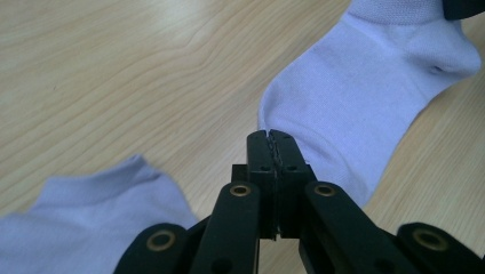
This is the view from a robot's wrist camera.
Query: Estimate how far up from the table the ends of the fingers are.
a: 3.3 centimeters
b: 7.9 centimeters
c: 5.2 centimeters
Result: c: 5.2 centimeters
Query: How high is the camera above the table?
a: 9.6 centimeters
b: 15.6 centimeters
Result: b: 15.6 centimeters
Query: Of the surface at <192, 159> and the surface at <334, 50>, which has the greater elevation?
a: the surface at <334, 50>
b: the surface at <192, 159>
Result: a: the surface at <334, 50>
